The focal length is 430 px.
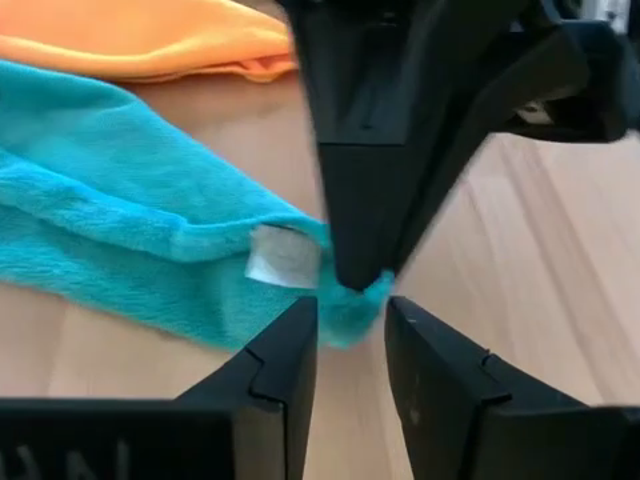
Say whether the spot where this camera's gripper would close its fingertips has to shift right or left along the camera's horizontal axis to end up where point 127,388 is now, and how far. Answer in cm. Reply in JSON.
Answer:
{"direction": "left", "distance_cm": 9.2}

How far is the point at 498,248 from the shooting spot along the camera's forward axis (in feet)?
0.737

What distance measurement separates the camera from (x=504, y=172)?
25.3 centimetres

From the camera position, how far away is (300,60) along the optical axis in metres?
0.114

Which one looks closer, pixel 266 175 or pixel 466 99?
pixel 466 99

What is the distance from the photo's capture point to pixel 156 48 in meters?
0.285

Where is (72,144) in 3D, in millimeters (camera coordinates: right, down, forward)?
(-141, -55, 243)

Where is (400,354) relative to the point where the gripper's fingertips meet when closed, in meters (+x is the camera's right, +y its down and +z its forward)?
(0.009, 0.004, -0.018)

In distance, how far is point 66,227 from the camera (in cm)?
21.3

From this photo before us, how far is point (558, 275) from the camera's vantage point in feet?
0.708

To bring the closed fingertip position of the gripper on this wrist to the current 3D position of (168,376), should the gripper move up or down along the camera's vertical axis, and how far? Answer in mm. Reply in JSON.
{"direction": "down", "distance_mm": 40}

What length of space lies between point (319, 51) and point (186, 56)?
0.204m

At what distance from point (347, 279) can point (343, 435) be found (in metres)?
0.096

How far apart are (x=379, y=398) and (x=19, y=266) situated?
0.182 m

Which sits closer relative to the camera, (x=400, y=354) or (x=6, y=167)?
(x=400, y=354)

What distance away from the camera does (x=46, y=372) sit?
0.188 metres

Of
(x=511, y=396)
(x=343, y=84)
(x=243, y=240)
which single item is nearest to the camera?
(x=511, y=396)

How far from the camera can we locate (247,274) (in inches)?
7.37

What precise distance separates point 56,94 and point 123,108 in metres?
0.047

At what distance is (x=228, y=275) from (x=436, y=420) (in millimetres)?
139

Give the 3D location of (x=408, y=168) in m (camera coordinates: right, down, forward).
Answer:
(0.020, -0.016, 0.099)

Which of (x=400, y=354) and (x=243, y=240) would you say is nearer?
(x=400, y=354)

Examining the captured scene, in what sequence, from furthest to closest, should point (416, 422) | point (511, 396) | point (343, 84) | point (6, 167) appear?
point (6, 167) > point (343, 84) > point (416, 422) > point (511, 396)

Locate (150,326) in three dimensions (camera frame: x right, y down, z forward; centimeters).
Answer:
(-8.0, 4.0, 20.0)

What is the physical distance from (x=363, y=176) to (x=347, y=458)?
12.2 centimetres

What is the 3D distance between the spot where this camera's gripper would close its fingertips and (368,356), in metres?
0.090

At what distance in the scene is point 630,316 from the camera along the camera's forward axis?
0.204 m
